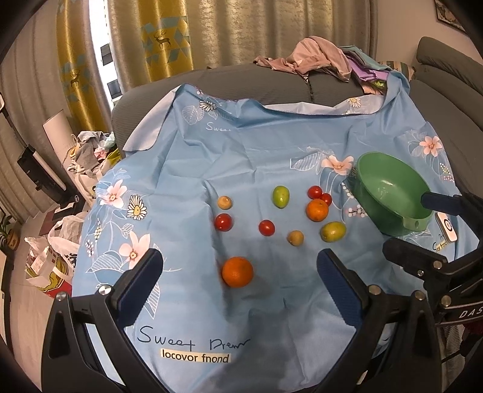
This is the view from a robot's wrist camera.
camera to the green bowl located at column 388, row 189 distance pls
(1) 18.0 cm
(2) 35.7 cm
2
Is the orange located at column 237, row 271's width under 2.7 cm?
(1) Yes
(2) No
2
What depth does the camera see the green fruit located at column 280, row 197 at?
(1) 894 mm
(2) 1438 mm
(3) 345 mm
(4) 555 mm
3
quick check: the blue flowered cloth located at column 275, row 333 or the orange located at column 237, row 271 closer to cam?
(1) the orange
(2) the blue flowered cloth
2
